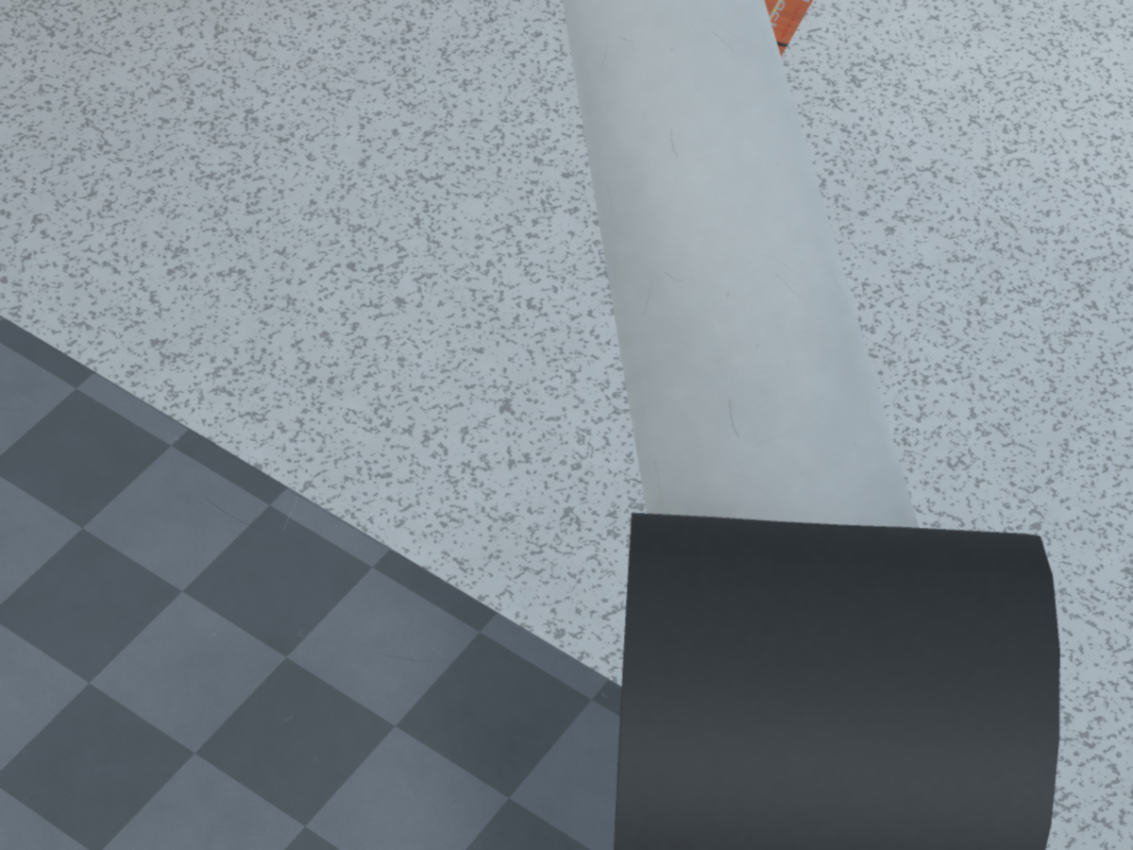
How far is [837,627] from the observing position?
33.6 cm

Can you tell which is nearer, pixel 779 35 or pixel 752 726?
pixel 752 726

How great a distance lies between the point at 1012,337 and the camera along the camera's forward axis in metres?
1.616

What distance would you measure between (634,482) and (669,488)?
3.756 feet

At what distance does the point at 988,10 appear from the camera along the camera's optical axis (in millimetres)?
1843

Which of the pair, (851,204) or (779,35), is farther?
(851,204)

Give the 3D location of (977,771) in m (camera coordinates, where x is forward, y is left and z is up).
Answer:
(0.333, -0.059, -0.050)

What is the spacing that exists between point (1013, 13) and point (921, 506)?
51.5 centimetres

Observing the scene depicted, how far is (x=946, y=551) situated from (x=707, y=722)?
0.047 meters

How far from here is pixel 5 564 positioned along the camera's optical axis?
70.4cm

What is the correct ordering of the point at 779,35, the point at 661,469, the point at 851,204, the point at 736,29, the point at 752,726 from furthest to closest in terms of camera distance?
the point at 851,204 > the point at 779,35 > the point at 736,29 > the point at 661,469 > the point at 752,726

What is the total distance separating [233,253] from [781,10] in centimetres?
94.2

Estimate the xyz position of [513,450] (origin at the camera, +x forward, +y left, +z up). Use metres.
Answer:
(1.544, 0.036, -0.017)

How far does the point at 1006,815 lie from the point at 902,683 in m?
0.024

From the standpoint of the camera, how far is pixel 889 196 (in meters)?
1.705

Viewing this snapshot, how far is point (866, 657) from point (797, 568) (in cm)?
1.8

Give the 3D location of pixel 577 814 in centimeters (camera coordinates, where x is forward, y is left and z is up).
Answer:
(65.1, -0.3, -11.0)

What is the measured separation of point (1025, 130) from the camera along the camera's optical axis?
69.01 inches

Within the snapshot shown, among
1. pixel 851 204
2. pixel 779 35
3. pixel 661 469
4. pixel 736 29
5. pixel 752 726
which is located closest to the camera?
pixel 752 726

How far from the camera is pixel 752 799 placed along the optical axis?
0.335m

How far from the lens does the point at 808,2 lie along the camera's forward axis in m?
0.780

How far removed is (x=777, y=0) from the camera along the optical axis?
0.764 m
